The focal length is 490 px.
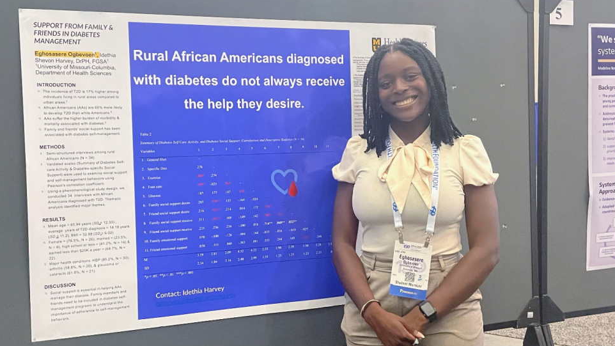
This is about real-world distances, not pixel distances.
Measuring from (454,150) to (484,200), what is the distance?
16cm

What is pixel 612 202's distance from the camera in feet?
6.21

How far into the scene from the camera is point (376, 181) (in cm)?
138

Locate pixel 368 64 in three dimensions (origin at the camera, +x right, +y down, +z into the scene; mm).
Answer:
(185, -329, 1483)

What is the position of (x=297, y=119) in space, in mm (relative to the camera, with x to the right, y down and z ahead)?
(-34, -182, 1656)

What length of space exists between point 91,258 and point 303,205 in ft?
2.24

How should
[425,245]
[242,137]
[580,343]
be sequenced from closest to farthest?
[425,245], [242,137], [580,343]

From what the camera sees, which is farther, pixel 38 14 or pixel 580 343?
pixel 580 343

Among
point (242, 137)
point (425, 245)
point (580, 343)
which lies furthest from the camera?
point (580, 343)

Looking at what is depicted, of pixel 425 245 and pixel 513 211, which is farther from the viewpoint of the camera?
pixel 513 211

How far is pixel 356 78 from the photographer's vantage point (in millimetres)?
1708

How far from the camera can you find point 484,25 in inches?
70.7

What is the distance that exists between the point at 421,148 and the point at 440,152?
0.06m

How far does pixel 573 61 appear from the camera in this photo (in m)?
1.86

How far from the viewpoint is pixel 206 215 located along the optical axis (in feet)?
5.15

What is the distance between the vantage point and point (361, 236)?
65.0 inches

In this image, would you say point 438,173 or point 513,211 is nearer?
point 438,173

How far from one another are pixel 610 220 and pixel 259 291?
138cm

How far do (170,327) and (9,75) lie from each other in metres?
0.89

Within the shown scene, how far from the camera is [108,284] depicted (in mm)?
1491

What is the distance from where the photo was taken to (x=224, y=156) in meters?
1.59

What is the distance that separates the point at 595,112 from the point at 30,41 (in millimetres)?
1958

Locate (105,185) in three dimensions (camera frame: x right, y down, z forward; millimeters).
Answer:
(-611, 39, 1481)
